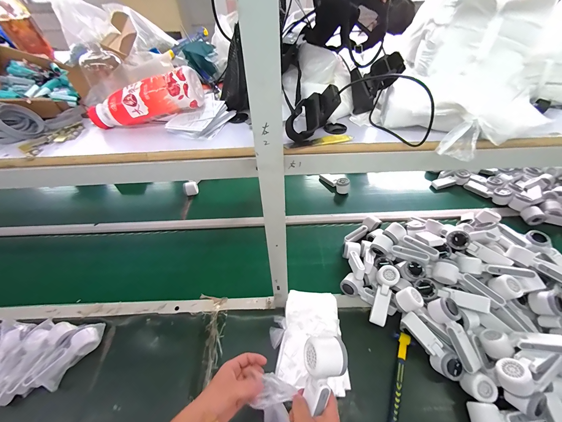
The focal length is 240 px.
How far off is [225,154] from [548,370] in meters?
0.851

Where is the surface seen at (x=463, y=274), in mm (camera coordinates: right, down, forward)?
(508, 176, 672)

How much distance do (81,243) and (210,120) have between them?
0.923 m

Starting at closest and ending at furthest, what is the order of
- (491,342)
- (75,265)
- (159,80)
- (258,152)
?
(258,152)
(159,80)
(491,342)
(75,265)

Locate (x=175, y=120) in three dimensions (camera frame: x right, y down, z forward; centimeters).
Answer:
(-18.5, -15.9, 42.5)

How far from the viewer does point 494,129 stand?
0.339 meters

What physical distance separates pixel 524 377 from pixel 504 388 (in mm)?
74

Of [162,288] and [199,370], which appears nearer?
[199,370]

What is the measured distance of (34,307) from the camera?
0.770 metres

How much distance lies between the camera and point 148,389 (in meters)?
0.623

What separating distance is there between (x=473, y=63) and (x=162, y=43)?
753 mm

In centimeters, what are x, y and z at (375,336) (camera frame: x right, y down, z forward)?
(26.5, 35.1, 67.8)

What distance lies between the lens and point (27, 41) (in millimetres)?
725

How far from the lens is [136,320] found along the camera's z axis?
732mm

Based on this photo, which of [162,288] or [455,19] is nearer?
[455,19]

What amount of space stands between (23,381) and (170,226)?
0.563 meters

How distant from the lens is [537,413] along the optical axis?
20.96 inches

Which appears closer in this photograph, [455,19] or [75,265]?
[455,19]

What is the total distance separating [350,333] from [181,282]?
0.663 m

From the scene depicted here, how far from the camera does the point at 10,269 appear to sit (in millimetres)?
1002

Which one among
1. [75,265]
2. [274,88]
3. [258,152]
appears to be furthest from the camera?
[75,265]

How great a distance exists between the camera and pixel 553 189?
1.001m

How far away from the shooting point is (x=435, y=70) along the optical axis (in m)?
0.385
